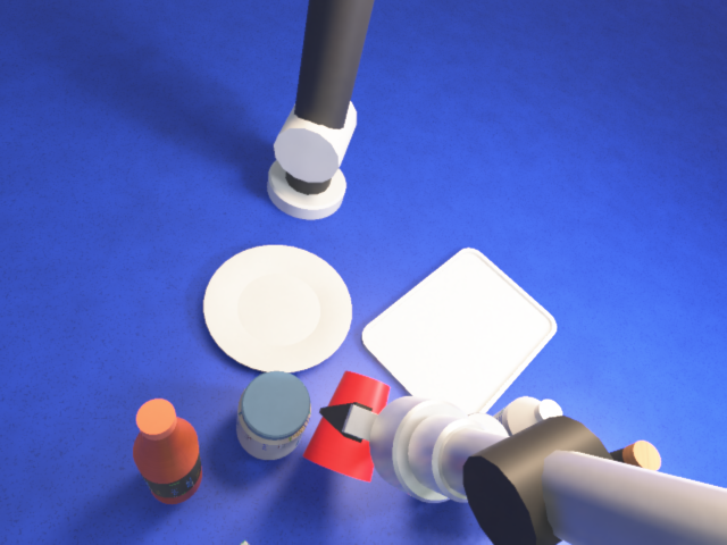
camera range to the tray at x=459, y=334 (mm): 807
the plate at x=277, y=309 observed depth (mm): 755
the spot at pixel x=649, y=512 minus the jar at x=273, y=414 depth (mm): -370
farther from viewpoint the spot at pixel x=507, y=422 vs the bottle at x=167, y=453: spot at pixel x=507, y=422
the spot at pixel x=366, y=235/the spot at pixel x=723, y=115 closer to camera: spot at pixel x=366, y=235
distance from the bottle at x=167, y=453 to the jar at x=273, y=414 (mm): 141
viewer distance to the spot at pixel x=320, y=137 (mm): 729
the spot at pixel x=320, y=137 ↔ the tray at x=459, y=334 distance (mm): 377
